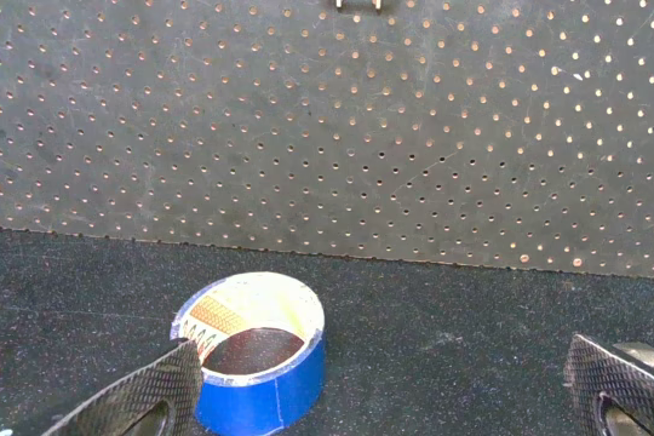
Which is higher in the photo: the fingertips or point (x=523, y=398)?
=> The fingertips.
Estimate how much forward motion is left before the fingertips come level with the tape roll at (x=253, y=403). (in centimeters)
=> 6.6 centimeters forward.
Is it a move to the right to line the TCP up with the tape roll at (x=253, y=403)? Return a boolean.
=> False
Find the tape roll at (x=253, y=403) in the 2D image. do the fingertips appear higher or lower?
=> Higher.
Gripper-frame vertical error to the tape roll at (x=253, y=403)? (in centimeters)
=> 11.3 centimeters down.
